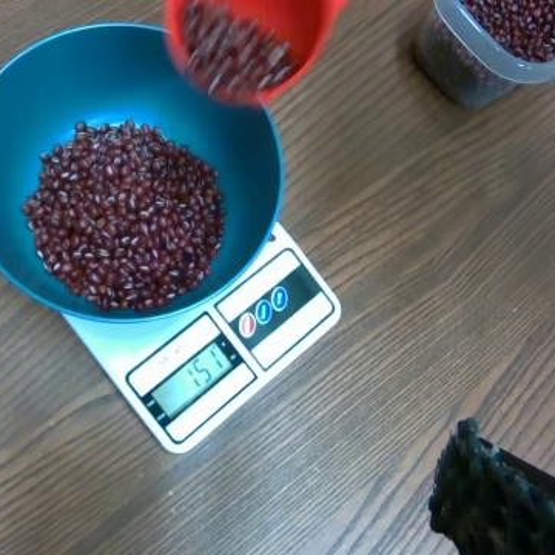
Vertically, in the gripper's view, how far is the red scoop from the jaws' center line? Answer in inches. Digits only. Positive means up. Answer: 3.0
The blue bowl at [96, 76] is the target. How far do I shift sideways and vertically to align? Answer in inches. Digits only. Positive means left and up. Answer: [2.7, 1.9]
how much do we shift the wrist sideways to center the fingers on the red scoop
Answer in inches. Digits only. Positive means left. Answer: -1.5
